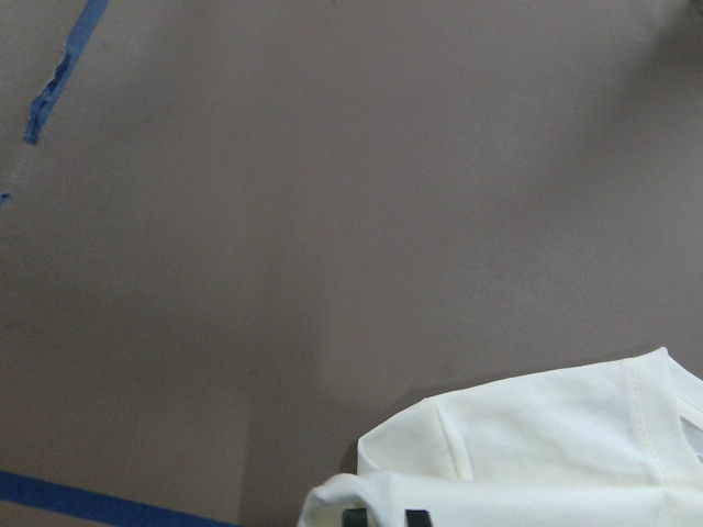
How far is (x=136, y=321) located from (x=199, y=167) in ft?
0.266

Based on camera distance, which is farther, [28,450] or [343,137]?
[343,137]

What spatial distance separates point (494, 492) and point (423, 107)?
20.1 centimetres

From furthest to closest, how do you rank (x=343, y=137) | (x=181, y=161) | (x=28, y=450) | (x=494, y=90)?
(x=494, y=90) → (x=343, y=137) → (x=181, y=161) → (x=28, y=450)

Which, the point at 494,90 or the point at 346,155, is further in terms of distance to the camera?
the point at 494,90

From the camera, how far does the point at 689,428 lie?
25.4 centimetres

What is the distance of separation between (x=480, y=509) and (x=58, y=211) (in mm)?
228

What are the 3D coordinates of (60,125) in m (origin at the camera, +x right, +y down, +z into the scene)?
(-0.142, -0.069, 0.248)

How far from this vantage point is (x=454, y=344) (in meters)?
0.247

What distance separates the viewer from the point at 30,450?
0.661 feet

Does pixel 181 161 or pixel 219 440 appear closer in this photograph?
pixel 219 440

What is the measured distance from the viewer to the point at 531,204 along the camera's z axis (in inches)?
11.08

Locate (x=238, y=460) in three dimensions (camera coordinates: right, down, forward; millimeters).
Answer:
(-47, 81, 214)

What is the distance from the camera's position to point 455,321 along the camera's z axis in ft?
0.824

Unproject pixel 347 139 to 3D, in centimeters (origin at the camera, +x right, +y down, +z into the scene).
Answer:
(-0.2, -6.8, 27.4)

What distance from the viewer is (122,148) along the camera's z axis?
0.250 metres

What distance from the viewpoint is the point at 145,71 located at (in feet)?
0.871

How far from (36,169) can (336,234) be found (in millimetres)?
144

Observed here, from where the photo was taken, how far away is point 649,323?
10.68 inches

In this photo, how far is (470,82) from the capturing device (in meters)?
0.301

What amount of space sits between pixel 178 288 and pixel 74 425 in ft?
0.227

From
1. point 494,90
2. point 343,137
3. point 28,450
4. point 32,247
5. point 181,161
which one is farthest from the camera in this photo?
point 494,90

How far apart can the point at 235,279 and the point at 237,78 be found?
11.3 centimetres
